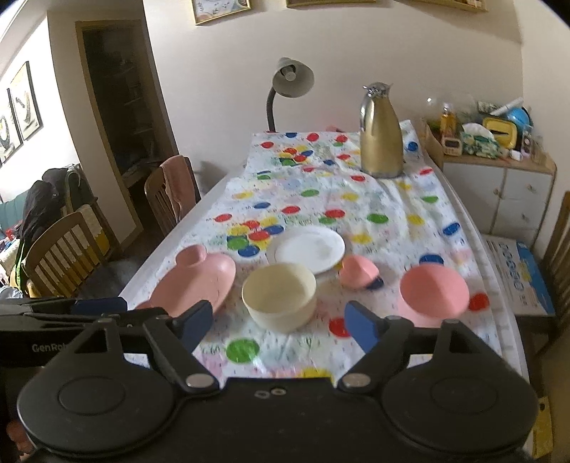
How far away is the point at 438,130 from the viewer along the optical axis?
84.9 centimetres

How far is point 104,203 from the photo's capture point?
1.88 metres

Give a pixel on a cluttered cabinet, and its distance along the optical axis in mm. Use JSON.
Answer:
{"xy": [498, 185], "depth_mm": 746}

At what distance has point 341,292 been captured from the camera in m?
0.43

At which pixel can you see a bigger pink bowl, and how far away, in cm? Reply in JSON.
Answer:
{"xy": [432, 293], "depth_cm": 37.2}

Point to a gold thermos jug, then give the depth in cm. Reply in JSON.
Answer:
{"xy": [380, 134], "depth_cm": 68.6}

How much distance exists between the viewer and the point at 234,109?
3.839 feet

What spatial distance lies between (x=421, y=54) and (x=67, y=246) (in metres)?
1.90

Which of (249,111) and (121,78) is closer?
(249,111)

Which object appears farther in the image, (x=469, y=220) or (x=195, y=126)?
(x=195, y=126)

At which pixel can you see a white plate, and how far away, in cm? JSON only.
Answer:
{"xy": [310, 248], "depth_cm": 54.0}

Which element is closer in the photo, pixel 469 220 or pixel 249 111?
pixel 469 220

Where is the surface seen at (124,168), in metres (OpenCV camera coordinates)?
(-1.992, -0.952, 2.900)

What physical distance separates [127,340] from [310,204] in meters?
0.64

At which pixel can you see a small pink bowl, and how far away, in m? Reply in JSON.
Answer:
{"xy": [358, 270], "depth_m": 0.463}

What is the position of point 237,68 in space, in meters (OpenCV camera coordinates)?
(-0.198, -0.813, 1.036)

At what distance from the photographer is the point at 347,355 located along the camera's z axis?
33.7cm

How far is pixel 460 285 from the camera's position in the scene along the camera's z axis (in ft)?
1.07

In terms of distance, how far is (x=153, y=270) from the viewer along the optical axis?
0.57 m

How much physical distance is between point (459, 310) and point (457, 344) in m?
0.30

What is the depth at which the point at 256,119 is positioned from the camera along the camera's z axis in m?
1.18

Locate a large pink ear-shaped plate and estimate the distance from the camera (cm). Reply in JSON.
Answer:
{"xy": [197, 281], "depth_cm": 51.4}

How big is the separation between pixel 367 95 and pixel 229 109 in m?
0.77
